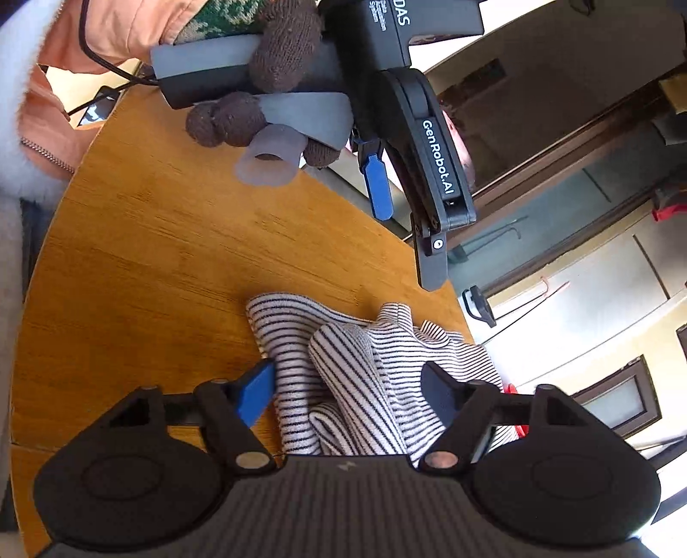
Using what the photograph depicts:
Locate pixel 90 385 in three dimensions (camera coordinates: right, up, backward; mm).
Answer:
(-100, -37, -90)

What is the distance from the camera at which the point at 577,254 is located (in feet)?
5.458

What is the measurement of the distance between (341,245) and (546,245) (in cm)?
194.8

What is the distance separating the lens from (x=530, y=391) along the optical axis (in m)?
1.676

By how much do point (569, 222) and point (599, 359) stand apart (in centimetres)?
88.7

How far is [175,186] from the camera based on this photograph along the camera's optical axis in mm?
171

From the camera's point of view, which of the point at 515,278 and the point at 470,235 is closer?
the point at 470,235

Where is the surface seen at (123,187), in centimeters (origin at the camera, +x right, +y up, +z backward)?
(-12.5, 5.7, -13.8)

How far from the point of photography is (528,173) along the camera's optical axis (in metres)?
1.150

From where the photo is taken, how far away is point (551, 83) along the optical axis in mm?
2378

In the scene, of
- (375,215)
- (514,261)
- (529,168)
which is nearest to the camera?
(375,215)

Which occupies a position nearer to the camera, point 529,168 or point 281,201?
point 281,201

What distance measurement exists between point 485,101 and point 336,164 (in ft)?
8.931

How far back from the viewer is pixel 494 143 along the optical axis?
285.1cm

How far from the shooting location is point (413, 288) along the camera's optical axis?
405 millimetres

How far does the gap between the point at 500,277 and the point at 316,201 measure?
6.193 ft

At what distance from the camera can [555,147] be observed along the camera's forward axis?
3.425ft

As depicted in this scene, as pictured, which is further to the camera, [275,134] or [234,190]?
[234,190]

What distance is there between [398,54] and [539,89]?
152.66 inches

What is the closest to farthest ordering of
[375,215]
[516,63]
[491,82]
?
[375,215] < [516,63] < [491,82]

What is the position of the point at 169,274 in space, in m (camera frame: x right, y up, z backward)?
(-0.091, 0.008, -0.145)

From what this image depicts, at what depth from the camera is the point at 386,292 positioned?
331 millimetres

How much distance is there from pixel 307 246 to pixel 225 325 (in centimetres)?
11.6
